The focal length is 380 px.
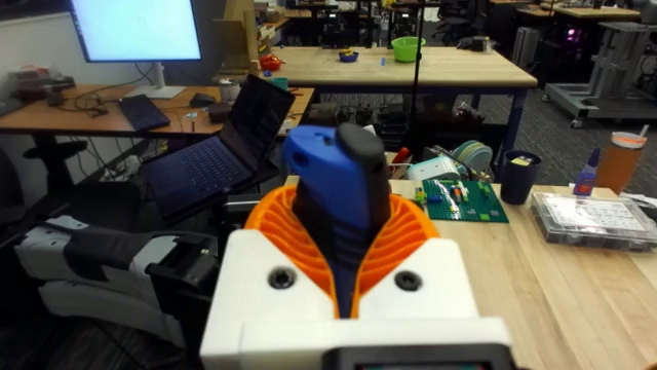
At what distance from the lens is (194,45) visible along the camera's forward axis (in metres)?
1.82

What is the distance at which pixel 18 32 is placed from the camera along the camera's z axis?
1928 millimetres

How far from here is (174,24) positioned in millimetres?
1780

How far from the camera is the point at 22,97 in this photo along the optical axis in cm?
179.2

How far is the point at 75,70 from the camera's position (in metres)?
2.31

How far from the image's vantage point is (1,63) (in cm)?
182.8

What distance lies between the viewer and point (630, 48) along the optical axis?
3874 millimetres
